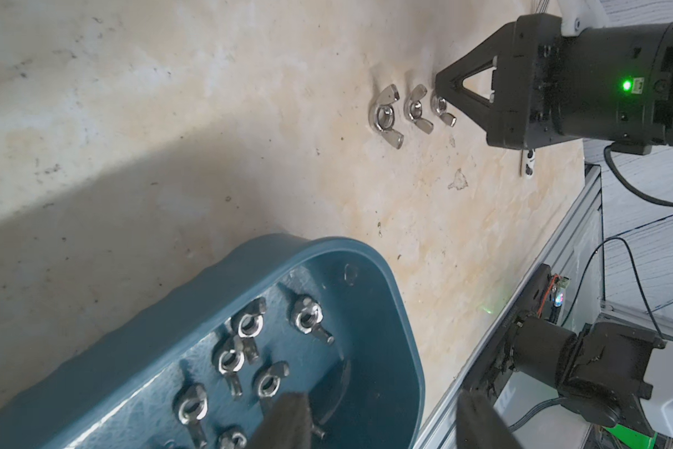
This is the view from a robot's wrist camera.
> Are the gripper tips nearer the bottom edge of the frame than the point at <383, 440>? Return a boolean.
False
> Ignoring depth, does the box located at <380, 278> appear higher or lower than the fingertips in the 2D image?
Higher
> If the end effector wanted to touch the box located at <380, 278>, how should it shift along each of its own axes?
Right: 0.6 cm, then down: 3.5 cm, then forward: 8.5 cm
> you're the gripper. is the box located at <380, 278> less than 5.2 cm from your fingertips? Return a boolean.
False
